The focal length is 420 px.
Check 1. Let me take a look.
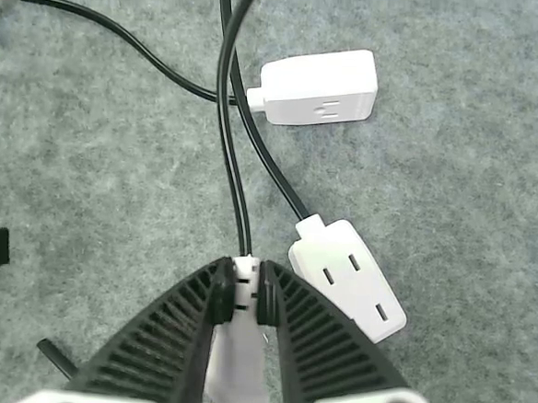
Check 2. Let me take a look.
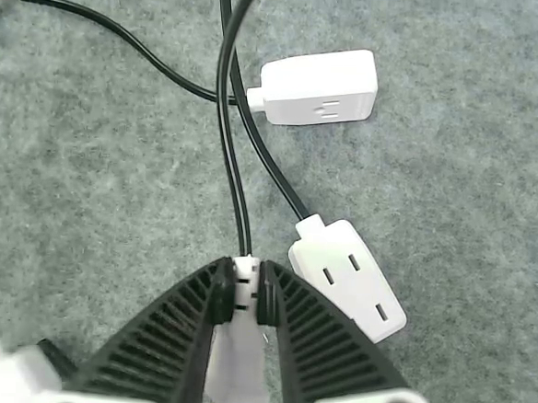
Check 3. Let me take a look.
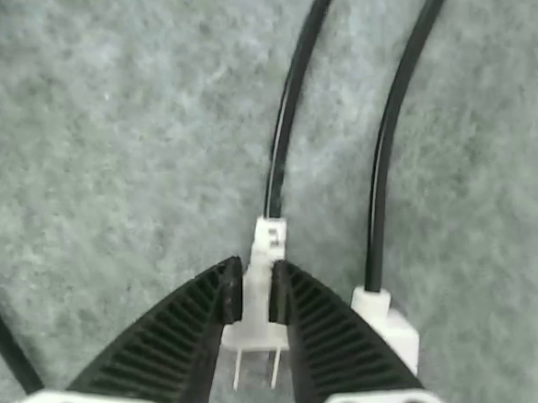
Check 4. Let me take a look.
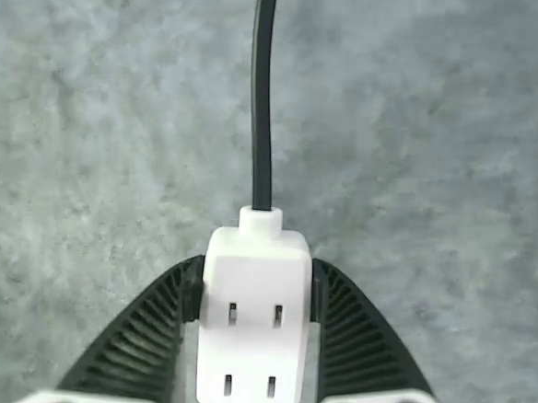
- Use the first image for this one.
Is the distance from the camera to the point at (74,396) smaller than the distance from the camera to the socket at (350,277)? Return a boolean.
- true
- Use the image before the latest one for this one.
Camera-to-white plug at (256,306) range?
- 13.1 cm
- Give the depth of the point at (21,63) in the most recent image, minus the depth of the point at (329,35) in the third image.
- 3.4 cm
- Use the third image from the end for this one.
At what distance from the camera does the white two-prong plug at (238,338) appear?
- 12.6 cm
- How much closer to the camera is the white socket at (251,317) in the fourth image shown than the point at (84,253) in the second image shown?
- 6.3 cm
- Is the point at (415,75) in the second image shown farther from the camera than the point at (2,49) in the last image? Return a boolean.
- true
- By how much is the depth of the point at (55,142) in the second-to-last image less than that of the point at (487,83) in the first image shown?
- 9.8 cm
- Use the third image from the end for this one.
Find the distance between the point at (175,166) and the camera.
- 19.5 cm
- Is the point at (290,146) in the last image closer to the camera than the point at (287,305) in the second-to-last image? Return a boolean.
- false
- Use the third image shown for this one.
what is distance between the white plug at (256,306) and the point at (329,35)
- 8.6 cm
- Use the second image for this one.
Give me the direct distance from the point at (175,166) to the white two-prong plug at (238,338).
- 9.6 cm
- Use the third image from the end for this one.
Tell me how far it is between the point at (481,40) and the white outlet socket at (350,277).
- 15.3 cm
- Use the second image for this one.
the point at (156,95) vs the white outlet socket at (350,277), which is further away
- the point at (156,95)
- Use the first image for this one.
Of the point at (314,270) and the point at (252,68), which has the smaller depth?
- the point at (314,270)
